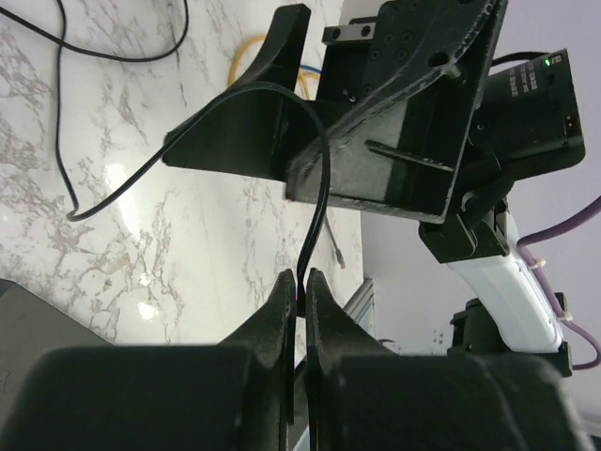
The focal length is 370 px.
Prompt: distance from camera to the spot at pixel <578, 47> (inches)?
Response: The depth is 26.0 inches.

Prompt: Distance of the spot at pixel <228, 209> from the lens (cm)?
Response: Estimated at 45.4 centimeters.

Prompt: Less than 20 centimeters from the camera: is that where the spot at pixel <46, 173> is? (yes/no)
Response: no

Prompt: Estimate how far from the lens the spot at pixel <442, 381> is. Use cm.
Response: Somewhere near 3.2 centimeters.

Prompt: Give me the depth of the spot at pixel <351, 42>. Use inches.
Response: The depth is 8.1 inches.

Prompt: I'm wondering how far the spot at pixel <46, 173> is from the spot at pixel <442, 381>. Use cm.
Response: Around 31.7 centimeters.

